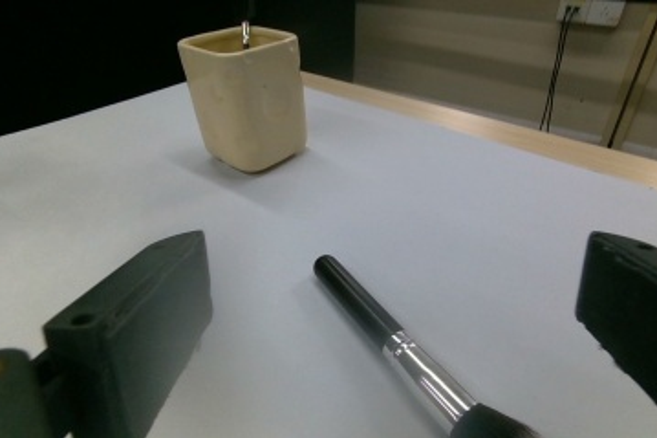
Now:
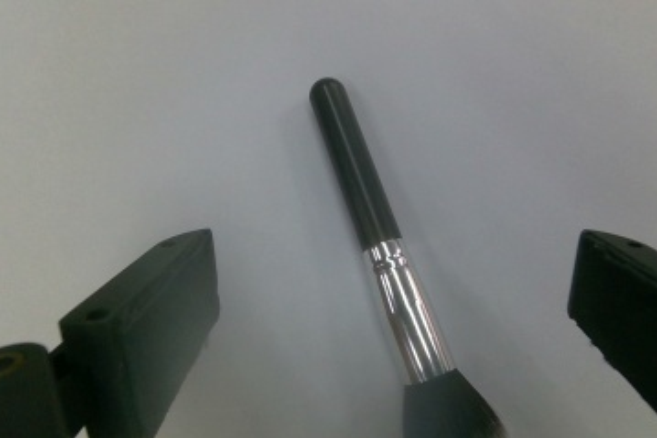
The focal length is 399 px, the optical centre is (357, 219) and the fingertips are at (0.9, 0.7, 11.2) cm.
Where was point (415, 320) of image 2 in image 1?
[435, 376]
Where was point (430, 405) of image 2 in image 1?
[467, 431]
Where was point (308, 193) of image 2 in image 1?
[324, 331]
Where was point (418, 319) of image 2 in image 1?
[438, 376]
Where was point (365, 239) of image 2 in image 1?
[380, 338]
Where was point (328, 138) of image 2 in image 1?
[333, 288]
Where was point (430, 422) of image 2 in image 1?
out of view
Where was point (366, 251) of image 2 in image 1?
[384, 347]
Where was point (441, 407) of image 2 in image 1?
[476, 430]
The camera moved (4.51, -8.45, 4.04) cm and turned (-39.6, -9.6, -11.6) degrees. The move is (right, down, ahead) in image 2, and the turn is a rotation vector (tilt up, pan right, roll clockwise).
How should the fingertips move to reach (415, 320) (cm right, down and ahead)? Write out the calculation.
Same point in image 1: (435, 376)
Lens distortion: small
Without the rotation = (435, 376) rotated by (39.6, 9.6, 11.6) degrees = (500, 111)
Shift in y = 111 - 320 = -209 px
Pixels from centre = 111 - 219 = -108 px
Depth = (focal length * move down - pixels from centre * move ahead) / shift = (399 * (-8.45) - (-108) * 4.04) / (-209) = (-3371.55 - (-436.32)) / (-209) = -2935.23 / (-209) = 14.0 cm
Right of the camera = (x - centre x) * depth / focal length = (415 - 357) * 14.0 / 399 = 2.0 cm
Down from the camera = (y - centre y) * depth / focal length = (320 - 219) * 14.0 / 399 = 3.5 cm
Offset = (right, down, depth) - fingertips = (2.0, 3.5, 14.0) - (0.9, 0.7, 11.2) = (1.1, 2.8, 2.8) cm
Between the fingers? no
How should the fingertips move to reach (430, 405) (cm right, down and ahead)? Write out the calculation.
Same point in image 1: (467, 431)
Lens distortion: small
Without the rotation = (467, 431) rotated by (39.6, 9.6, 11.6) degrees = (512, 164)
Shift in y = 164 - 405 = -241 px
Pixels from centre = 164 - 219 = -55 px
Depth = (focal length * move down - pixels from centre * move ahead) / shift = (399 * (-8.45) - (-55) * 4.04) / (-241) = (-3371.55 - (-222.2)) / (-241) = -3149.35 / (-241) = 13.1 cm
Right of the camera = (x - centre x) * depth / focal length = (430 - 357) * 13.1 / 399 = 2.4 cm
Down from the camera = (y - centre y) * depth / focal length = (405 - 219) * 13.1 / 399 = 6.1 cm
Offset = (right, down, depth) - fingertips = (2.4, 6.1, 13.1) - (0.9, 0.7, 11.2) = (1.5, 5.4, 1.9) cm
Between the fingers? no
